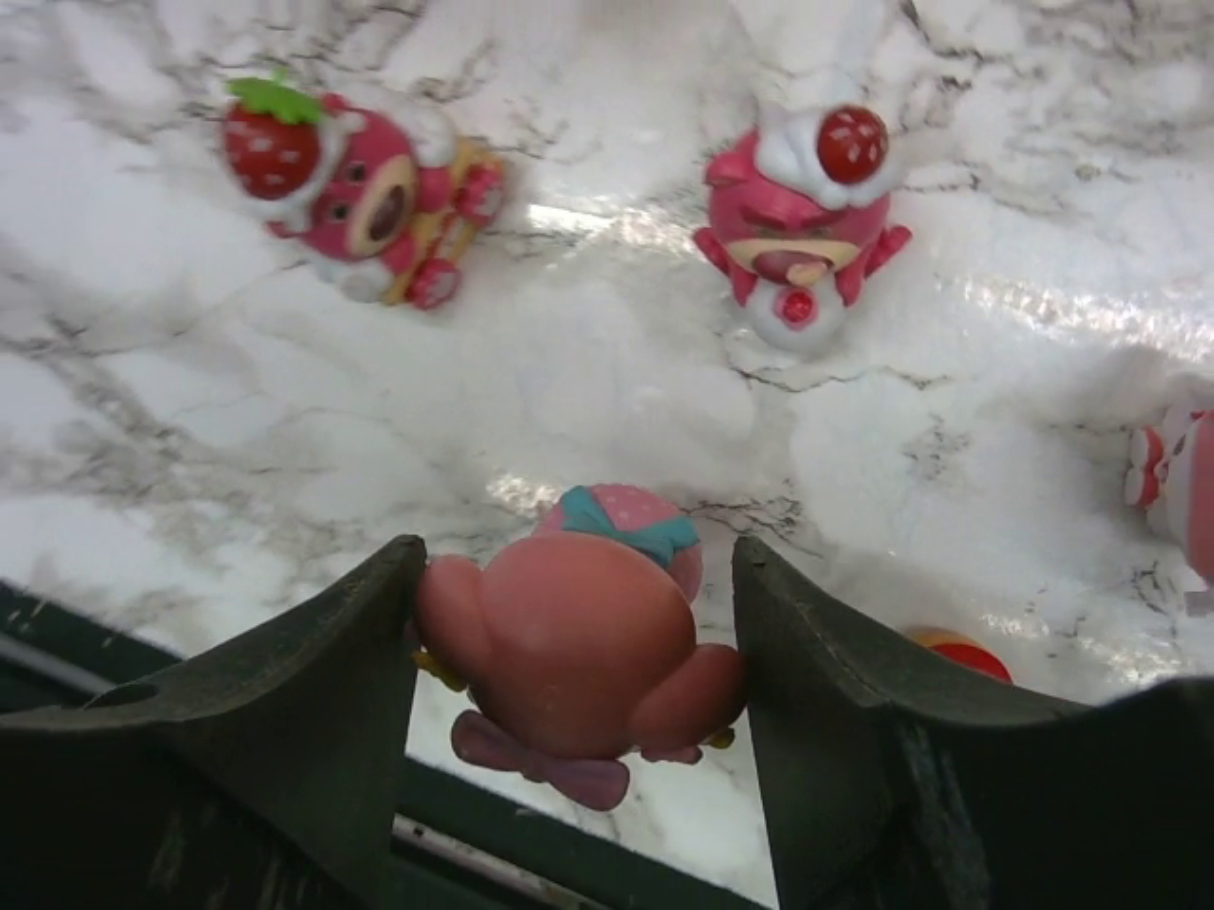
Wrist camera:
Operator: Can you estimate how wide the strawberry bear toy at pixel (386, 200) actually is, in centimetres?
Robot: The strawberry bear toy at pixel (386, 200): about 4.2 centimetres.
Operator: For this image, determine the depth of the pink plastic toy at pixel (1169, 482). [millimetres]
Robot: Around 150 millimetres.
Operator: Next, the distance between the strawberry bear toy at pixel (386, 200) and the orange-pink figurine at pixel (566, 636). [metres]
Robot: Looks like 0.116 metres.
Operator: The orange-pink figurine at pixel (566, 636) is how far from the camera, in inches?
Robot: 4.5 inches.
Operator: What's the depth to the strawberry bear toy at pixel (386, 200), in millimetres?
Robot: Roughly 175 millimetres from the viewpoint.
